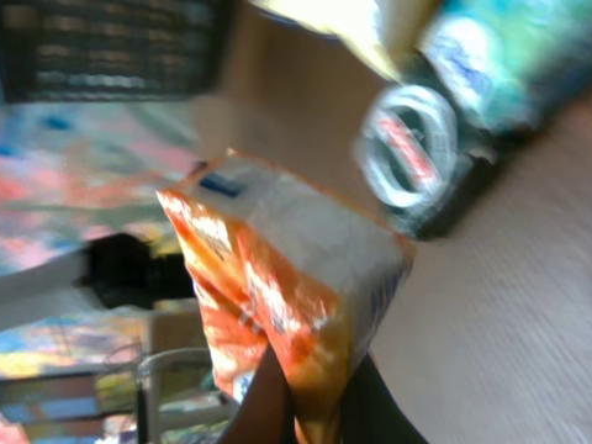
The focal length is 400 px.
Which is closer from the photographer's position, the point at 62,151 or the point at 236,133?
the point at 236,133

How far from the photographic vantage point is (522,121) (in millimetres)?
134

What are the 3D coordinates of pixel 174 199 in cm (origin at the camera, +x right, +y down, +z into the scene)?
(-2.7, -0.5, 9.0)

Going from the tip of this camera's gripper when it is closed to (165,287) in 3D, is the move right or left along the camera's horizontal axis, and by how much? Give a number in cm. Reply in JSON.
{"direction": "left", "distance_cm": 17.1}

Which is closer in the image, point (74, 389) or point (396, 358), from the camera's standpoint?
point (396, 358)

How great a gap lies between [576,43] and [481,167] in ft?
0.170

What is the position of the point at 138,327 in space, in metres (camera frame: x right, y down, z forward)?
(-0.634, 0.426, 1.625)

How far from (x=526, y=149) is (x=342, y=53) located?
0.165 meters

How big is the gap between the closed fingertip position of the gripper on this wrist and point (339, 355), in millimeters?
31

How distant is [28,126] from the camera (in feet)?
2.982

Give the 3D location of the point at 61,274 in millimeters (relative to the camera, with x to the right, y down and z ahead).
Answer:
(-282, 63, 484)

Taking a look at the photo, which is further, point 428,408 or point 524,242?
point 428,408

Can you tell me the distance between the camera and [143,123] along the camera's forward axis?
98.7 cm

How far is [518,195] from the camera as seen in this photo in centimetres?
15.7

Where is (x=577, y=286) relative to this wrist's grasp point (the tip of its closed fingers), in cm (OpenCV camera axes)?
(9.6, -1.2, 4.1)

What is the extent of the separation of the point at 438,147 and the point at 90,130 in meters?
0.980

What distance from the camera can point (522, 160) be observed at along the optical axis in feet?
0.509

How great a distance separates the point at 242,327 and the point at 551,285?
118 mm

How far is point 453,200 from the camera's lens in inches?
6.65

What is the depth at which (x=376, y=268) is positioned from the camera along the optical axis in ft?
0.232

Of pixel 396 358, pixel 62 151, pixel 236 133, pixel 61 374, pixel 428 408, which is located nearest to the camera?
pixel 428 408

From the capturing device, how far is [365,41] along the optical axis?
0.192 metres

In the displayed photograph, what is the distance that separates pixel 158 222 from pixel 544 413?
1.193 m

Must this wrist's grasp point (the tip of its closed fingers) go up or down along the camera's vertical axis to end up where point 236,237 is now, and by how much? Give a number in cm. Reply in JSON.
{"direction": "up", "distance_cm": 3.1}

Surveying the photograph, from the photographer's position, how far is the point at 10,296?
1.535 feet

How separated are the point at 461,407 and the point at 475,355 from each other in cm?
2.7

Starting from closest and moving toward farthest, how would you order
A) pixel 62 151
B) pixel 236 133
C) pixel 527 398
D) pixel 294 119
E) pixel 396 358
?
pixel 527 398 → pixel 396 358 → pixel 294 119 → pixel 236 133 → pixel 62 151
